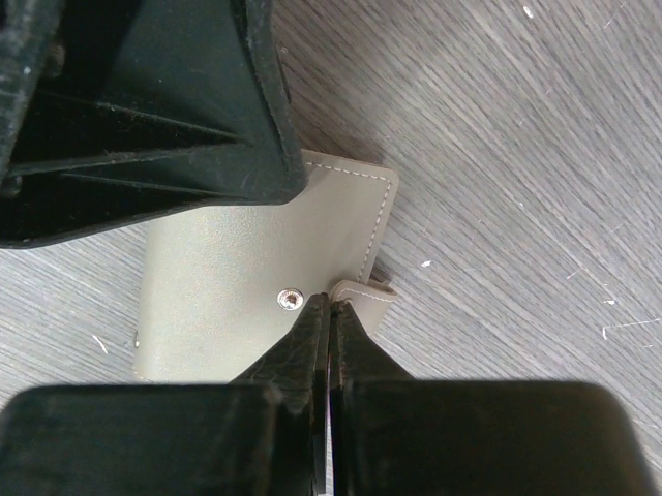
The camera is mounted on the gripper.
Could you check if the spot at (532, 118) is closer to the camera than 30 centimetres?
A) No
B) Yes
B)
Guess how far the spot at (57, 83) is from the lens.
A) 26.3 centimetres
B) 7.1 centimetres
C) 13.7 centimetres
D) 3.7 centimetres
B)
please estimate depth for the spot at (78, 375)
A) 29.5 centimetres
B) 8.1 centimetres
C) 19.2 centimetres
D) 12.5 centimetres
C)
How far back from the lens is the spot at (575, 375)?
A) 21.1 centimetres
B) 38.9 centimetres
A)
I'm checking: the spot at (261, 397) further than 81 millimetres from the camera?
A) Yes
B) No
B)
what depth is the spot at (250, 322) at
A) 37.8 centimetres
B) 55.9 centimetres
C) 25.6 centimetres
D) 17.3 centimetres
D)
